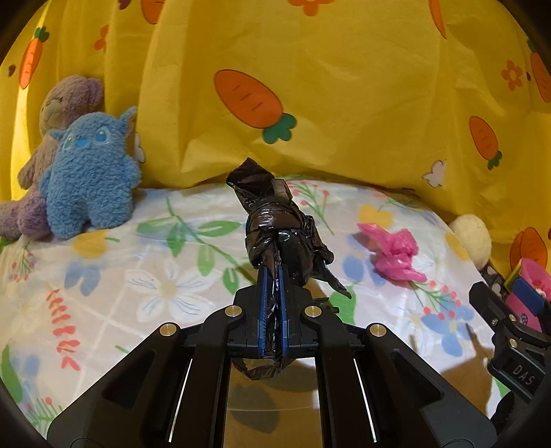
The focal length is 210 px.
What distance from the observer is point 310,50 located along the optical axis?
0.243m

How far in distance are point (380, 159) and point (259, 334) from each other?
338mm

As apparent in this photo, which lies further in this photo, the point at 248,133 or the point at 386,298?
the point at 248,133

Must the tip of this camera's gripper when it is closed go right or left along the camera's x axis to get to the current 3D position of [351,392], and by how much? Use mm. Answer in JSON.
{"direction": "right", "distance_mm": 22}

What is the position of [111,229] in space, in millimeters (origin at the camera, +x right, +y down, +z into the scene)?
(-227, 14, 232)

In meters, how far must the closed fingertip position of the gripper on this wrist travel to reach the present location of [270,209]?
0.041

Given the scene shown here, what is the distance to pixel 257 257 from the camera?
126 millimetres

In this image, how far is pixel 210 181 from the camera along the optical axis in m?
0.350

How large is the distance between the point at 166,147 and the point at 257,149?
0.547 feet

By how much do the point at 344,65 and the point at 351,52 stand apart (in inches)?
1.01

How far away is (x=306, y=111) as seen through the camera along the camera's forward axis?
0.314 meters

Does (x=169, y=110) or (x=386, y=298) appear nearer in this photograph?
(x=386, y=298)

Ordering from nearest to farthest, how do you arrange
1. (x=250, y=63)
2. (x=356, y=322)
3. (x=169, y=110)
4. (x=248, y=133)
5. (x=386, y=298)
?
1. (x=356, y=322)
2. (x=386, y=298)
3. (x=169, y=110)
4. (x=250, y=63)
5. (x=248, y=133)

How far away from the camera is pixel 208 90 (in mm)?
278

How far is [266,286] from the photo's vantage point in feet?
0.319

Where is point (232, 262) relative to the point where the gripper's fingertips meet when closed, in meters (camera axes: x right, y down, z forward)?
(-0.046, 0.015, 0.106)

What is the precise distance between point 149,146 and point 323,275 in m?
0.300

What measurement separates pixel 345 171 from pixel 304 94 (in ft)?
0.495

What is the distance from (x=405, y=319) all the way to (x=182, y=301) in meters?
0.239

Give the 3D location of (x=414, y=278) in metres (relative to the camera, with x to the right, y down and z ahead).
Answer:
(0.170, 0.071, 0.203)

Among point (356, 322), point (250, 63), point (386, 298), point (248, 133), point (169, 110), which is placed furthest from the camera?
point (248, 133)

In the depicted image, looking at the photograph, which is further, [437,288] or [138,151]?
[138,151]

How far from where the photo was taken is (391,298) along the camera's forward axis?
204mm

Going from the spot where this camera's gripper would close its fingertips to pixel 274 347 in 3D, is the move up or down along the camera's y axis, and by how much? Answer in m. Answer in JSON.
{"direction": "down", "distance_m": 0.020}

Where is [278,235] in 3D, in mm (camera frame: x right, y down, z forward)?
(3, 9, 126)

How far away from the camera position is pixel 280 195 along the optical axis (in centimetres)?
13.9

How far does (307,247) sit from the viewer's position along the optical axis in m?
0.131
